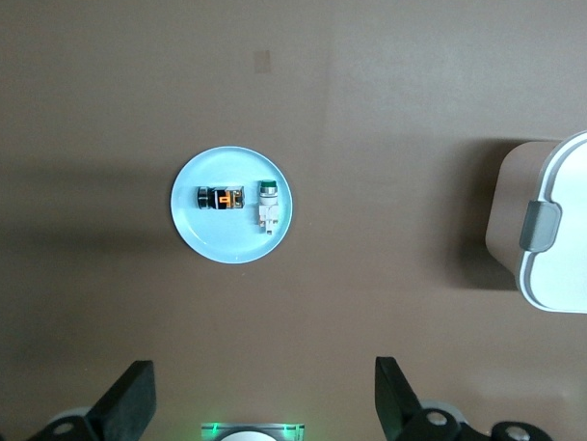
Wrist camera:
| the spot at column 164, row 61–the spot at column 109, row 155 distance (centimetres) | 16.3 |
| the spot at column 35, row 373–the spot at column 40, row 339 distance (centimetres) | 7.5 |
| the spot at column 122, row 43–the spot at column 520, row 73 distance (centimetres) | 58.2 |
